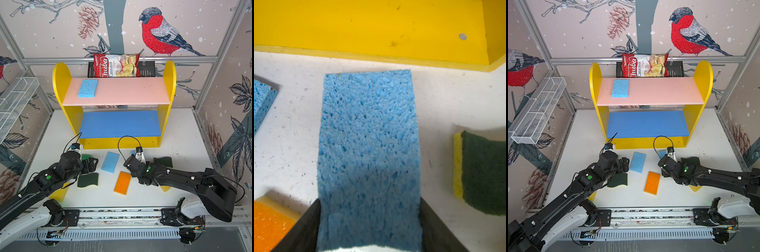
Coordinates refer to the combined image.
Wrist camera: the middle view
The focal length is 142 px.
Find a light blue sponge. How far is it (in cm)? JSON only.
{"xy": [368, 134], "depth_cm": 10.0}
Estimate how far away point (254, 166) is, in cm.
15.4
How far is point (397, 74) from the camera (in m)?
0.117
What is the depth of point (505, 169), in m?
0.136
